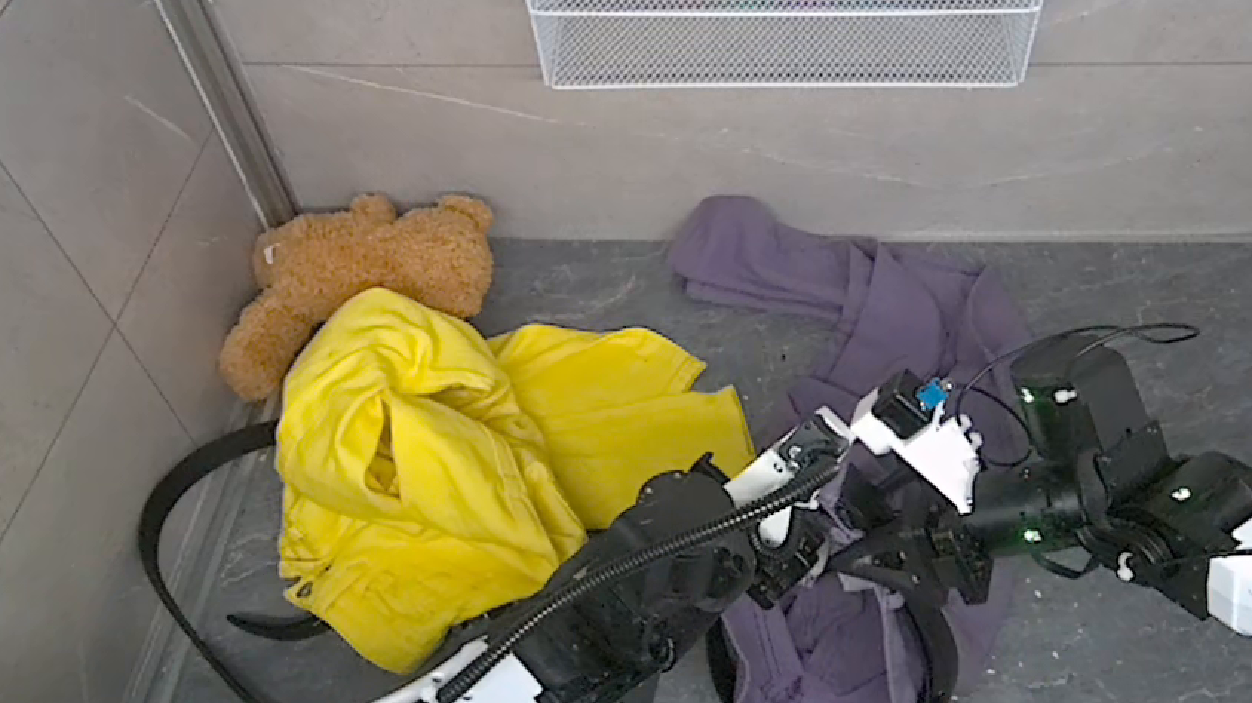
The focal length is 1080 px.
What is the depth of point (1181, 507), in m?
0.588
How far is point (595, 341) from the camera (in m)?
1.122
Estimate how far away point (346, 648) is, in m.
0.901
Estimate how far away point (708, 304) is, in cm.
117.6
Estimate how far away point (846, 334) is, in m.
1.136
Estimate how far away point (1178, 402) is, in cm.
109.9
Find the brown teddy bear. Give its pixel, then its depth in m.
(444, 254), 1.088 m
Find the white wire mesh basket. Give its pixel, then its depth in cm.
(646, 11), 95.1 cm
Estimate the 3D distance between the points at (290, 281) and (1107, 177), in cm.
87.3
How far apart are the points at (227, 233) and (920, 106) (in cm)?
72.7
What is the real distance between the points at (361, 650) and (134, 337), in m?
0.346
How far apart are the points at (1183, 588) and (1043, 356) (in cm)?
15.5
